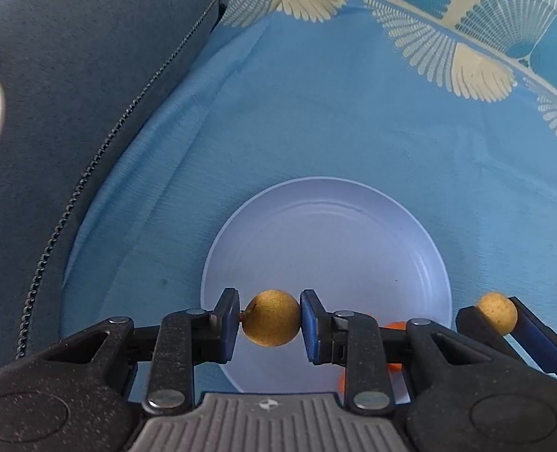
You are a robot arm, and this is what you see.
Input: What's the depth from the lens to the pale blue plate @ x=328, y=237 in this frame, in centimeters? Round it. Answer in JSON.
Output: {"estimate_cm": 28}
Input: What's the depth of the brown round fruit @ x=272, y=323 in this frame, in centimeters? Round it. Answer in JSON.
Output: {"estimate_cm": 13}
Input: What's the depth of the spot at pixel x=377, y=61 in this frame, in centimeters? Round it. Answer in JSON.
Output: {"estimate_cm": 39}
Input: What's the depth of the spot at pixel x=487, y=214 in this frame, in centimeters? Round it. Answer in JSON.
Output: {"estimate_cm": 32}
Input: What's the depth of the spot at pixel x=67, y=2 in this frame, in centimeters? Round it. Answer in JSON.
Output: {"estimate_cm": 18}
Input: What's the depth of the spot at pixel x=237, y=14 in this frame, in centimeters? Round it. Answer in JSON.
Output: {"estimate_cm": 41}
